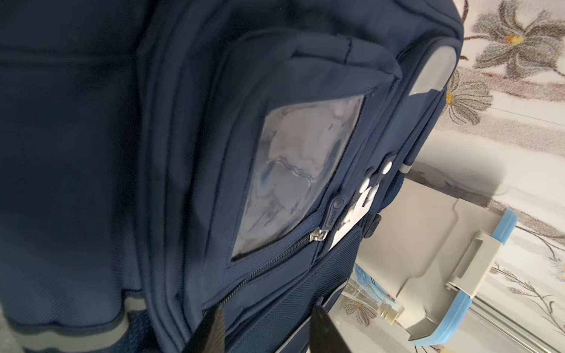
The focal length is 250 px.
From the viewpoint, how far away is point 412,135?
0.274 metres

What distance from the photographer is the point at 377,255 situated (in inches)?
19.62

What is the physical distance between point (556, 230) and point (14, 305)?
0.727 metres

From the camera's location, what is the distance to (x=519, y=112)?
1.329 ft

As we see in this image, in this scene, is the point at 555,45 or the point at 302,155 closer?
the point at 302,155

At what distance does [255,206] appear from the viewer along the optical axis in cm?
12.1

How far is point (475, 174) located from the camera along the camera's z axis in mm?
532

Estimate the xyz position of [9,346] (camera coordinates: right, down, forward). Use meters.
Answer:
(-0.123, 0.072, 0.103)

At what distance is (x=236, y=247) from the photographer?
4.98 inches

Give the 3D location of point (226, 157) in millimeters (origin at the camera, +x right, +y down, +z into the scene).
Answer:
(-21, -6, 90)

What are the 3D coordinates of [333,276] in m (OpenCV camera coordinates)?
(0.059, 0.112, 0.310)

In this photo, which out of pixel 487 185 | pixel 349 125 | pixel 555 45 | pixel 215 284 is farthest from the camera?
pixel 487 185

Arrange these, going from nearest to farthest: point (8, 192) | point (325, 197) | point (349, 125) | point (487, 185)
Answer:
1. point (8, 192)
2. point (349, 125)
3. point (325, 197)
4. point (487, 185)

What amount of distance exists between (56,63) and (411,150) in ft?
1.058

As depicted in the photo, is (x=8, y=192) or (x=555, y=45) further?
(x=555, y=45)

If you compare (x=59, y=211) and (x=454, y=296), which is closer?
(x=59, y=211)

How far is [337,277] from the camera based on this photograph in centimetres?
32.9

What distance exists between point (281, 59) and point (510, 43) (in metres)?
0.421

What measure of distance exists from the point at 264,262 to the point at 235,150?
3.61 inches

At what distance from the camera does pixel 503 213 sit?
1.523 ft

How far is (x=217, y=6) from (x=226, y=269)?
0.108m

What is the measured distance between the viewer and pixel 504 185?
51.0 centimetres
